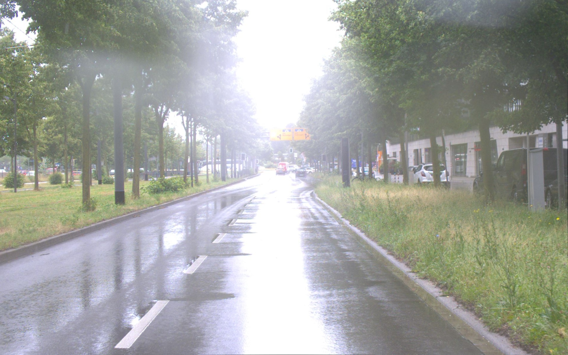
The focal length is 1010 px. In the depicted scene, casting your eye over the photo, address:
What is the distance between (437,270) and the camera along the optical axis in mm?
13232

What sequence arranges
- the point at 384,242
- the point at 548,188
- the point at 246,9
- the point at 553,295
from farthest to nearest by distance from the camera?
the point at 246,9
the point at 548,188
the point at 384,242
the point at 553,295

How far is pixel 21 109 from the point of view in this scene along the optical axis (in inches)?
2750

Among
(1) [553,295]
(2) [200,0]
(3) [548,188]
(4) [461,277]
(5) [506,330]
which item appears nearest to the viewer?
(5) [506,330]

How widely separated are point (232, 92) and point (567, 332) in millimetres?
52716

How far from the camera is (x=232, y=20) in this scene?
132ft

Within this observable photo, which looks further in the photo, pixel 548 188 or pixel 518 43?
pixel 548 188

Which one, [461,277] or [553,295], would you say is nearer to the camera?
[553,295]

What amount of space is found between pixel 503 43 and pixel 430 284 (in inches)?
251

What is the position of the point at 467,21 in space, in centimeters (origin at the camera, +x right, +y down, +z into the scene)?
(353, -288, 1932)

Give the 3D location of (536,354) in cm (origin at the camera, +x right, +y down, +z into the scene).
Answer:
(193, 136, 767)

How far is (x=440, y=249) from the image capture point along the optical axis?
44.5ft

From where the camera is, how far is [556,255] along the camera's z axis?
40.7ft

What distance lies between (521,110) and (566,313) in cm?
1952

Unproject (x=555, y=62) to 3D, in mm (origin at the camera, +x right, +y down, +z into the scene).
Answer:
(5714, -2310, 21225)

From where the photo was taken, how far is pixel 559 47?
18.9 m

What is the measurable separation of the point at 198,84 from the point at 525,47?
31.5 meters

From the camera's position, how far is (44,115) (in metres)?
68.0

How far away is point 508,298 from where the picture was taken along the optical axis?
382 inches

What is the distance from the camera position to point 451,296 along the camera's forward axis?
11272mm

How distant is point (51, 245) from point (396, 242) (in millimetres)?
6227

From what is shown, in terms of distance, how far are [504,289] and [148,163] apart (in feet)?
99.9

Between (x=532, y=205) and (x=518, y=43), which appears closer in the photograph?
(x=518, y=43)
